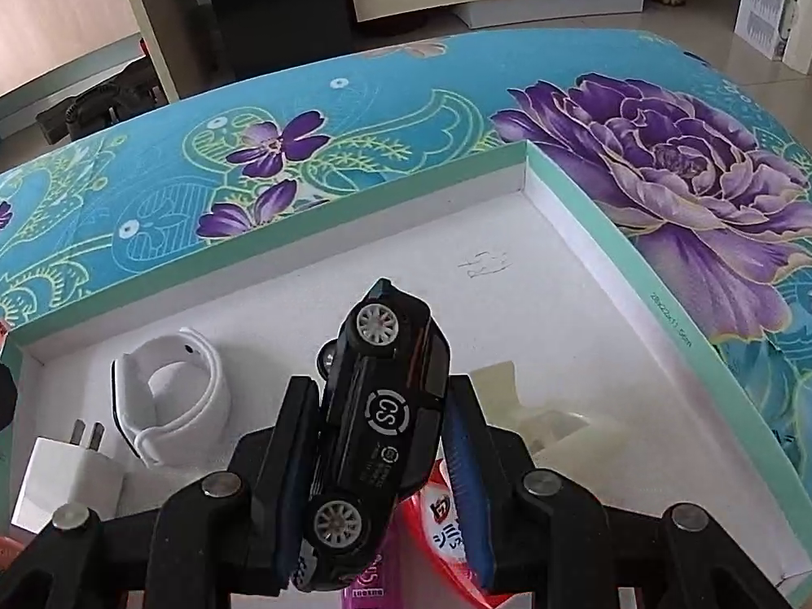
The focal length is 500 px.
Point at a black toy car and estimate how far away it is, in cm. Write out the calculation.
Location: (387, 362)
Edges: (321, 432), (437, 445)
Size in the image = sqrt((437 - 321)**2 + (445 - 432)**2) = 117 px
Actual size ~ 2.6 cm
Depth = focal length * actual size / size in the image = 500 * 2.6 / 117 = 11.1 cm
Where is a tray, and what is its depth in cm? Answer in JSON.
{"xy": [523, 270], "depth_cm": 22.1}
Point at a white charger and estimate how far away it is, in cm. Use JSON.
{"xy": [66, 472], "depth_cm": 15.7}
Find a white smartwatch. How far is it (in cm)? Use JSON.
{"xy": [174, 435], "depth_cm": 16.6}
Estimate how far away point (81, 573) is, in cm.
5.4
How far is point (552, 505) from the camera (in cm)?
7.3
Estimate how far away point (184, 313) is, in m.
0.236
